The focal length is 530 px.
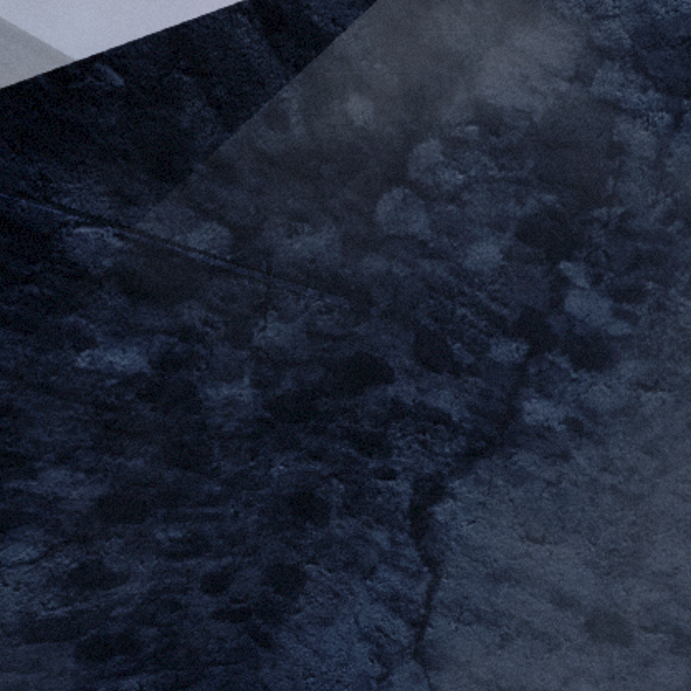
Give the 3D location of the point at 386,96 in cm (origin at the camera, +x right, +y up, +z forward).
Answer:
(14, 76, 176)

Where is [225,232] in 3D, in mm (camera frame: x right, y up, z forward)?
(-357, 335, 1752)

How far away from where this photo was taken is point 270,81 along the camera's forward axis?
64.4 inches

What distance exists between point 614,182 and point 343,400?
1230 millimetres

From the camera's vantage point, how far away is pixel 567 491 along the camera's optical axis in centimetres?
189

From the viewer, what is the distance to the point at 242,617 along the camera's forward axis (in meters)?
2.23

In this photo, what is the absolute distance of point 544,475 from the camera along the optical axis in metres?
1.90

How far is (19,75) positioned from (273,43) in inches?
1601

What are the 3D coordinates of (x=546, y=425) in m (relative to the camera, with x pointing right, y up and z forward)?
(0.76, -0.30, 1.89)

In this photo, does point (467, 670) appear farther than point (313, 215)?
Yes

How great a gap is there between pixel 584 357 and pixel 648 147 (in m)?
0.72

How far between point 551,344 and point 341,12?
3.96 ft

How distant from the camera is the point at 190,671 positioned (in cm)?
222

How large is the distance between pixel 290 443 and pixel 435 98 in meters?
1.30

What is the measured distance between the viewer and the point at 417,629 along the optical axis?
6.85 ft

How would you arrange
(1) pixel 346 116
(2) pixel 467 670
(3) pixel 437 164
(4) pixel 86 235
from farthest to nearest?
(2) pixel 467 670 > (3) pixel 437 164 > (1) pixel 346 116 > (4) pixel 86 235

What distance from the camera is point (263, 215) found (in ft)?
5.82

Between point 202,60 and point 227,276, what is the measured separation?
0.58 m

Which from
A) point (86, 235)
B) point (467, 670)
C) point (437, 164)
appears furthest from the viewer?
point (467, 670)

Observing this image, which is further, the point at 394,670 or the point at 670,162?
the point at 394,670

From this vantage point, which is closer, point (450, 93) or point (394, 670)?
point (450, 93)

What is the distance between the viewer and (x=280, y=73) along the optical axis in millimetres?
1637

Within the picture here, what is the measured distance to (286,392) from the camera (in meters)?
1.97
